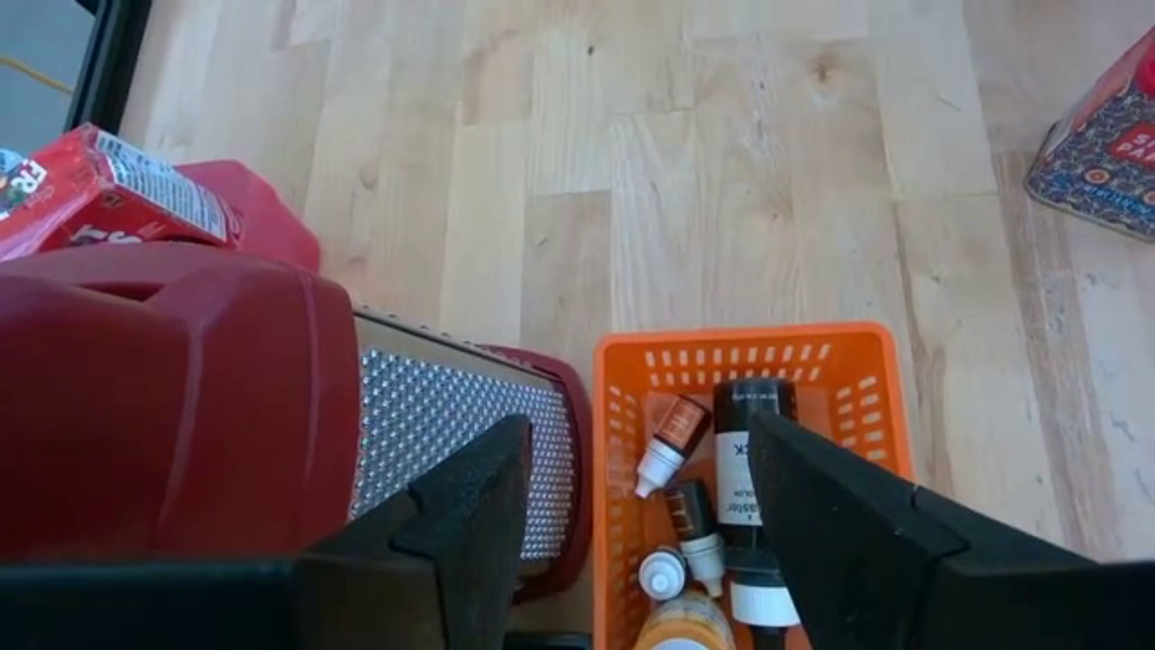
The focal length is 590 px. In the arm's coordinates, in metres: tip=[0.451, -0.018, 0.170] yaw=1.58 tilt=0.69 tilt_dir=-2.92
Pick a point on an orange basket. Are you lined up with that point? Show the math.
Orange basket: at (836, 358)
Where the gripper would land if it went straight down: (668, 488)
Gap right in the picture: about 0.071 m
Gap up in the picture: about 0.048 m
Picture right, in the arm's axes = (cos(yaw), sin(yaw)) = (cos(1.58), sin(1.58)) = (-0.009, 1.000)
Picture up, in the arm's axes = (-sin(yaw), cos(yaw)) = (-1.000, -0.009)
Move = gap right * picture right + gap up * picture up = 0.071 * (-0.009, 1.000) + 0.048 * (-1.000, -0.009) = (-0.049, 0.071) m
New position = tip + move = (0.451, -0.018) + (-0.049, 0.071) = (0.402, 0.053) m
Distance to move = sqrt((-0.049)^2 + 0.071^2) = 0.086 m
Lined up (within 0.02 m)? 0.086 >= 0.02, so no
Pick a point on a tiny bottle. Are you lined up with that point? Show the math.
Tiny bottle: at (663, 566)
Where the gripper would land if it went straight down: (668, 488)
Gap right in the picture: about -0.002 m
Gap up in the picture: about -0.031 m
Picture right, in the arm's axes = (cos(yaw), sin(yaw)) = (cos(1.58), sin(1.58)) = (-0.009, 1.000)
Picture up, in the arm's axes = (-sin(yaw), cos(yaw)) = (-1.000, -0.009)
Move = gap right * picture right + gap up * picture up = -0.002 * (-0.009, 1.000) + (-0.031) * (-1.000, -0.009) = (0.031, -0.002) m
New position = tip + move = (0.451, -0.018) + (0.031, -0.002) = (0.482, -0.020) m
Distance to move = sqrt(0.031^2 + (-0.002)^2) = 0.031 m
Lined up (within 0.02 m)? 0.031 >= 0.02, so no
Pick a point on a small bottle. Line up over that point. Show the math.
Small bottle: at (679, 432)
Where the gripper would land if it went straight down: (668, 488)
Gap right in the picture: about 0.006 m
Gap up in the picture: about 0.023 m
Picture right, in the arm's axes = (cos(yaw), sin(yaw)) = (cos(1.58), sin(1.58)) = (-0.009, 1.000)
Picture up, in the arm's axes = (-sin(yaw), cos(yaw)) = (-1.000, -0.009)
Move = gap right * picture right + gap up * picture up = 0.006 * (-0.009, 1.000) + 0.023 * (-1.000, -0.009) = (-0.023, 0.006) m
New position = tip + move = (0.451, -0.018) + (-0.023, 0.006) = (0.428, -0.012) m
Distance to move = sqrt((-0.023)^2 + 0.006^2) = 0.024 m
Lined up to begin with (within 0.02 m)? 0.024 >= 0.02, so no
